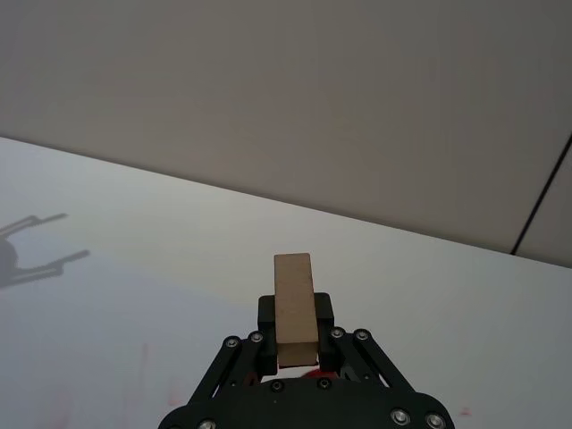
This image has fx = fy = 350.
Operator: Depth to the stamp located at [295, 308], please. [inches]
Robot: Depth: 6.3 inches.
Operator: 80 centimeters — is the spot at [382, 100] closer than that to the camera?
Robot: yes
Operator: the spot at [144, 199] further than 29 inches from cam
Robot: no
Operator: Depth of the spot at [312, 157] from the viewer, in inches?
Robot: 17.1 inches.
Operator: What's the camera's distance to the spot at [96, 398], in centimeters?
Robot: 25.0 centimeters from the camera.
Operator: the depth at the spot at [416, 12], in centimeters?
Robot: 31.7 centimeters from the camera.
